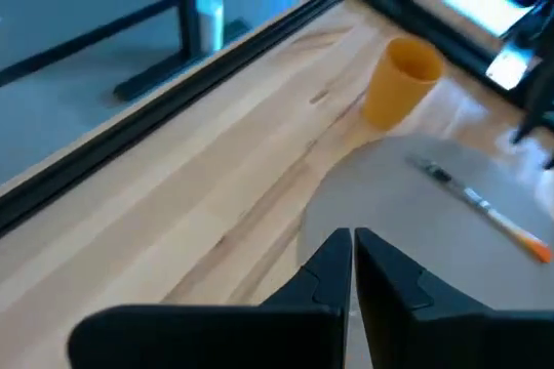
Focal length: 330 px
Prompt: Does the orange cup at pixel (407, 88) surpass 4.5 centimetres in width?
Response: Yep

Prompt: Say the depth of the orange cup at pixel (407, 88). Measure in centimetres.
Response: 38.1

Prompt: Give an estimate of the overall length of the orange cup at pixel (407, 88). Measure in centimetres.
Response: 11.8

